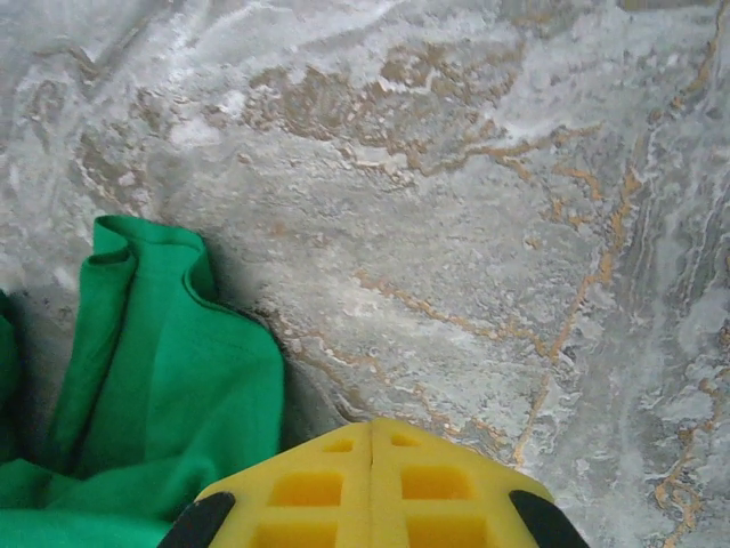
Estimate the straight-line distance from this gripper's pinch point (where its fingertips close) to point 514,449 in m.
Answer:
0.064

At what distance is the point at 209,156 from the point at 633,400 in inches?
7.70

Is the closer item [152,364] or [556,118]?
[556,118]

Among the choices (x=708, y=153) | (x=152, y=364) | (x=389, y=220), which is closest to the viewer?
(x=708, y=153)

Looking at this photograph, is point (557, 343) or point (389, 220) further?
point (389, 220)

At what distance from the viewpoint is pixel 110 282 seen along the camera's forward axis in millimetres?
240

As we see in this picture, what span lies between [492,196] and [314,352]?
0.091m

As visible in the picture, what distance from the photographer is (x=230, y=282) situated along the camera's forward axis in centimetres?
20.5

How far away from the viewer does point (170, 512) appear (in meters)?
0.169

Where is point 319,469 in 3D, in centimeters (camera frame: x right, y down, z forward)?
(-0.8, 3.1, 7.1)

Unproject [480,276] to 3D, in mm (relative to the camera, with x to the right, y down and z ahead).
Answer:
(36, 1, 141)

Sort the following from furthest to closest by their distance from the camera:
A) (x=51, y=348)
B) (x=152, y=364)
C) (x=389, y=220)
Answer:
1. (x=51, y=348)
2. (x=152, y=364)
3. (x=389, y=220)

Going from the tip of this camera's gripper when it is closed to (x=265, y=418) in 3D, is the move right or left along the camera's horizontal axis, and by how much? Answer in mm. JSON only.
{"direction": "left", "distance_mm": 41}

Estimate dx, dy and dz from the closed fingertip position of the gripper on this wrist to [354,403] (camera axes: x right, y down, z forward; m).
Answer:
(-0.006, 0.013, 0.075)

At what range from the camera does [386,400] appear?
0.161 metres

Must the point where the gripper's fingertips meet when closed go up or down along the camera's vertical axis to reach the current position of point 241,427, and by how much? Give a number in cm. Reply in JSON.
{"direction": "down", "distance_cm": 2.6}

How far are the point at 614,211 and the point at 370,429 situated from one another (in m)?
0.089

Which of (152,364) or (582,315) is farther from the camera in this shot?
(152,364)

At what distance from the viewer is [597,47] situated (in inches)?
4.78

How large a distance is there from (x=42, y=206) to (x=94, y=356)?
0.134 metres

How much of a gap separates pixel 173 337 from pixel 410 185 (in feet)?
0.416

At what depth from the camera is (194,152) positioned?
0.714ft

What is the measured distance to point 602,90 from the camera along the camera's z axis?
12.1 cm

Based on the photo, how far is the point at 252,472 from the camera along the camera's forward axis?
70 millimetres

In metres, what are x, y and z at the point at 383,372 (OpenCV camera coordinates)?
(0.006, 0.035, 0.161)

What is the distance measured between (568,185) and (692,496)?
3.41 inches

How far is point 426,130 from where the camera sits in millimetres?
150
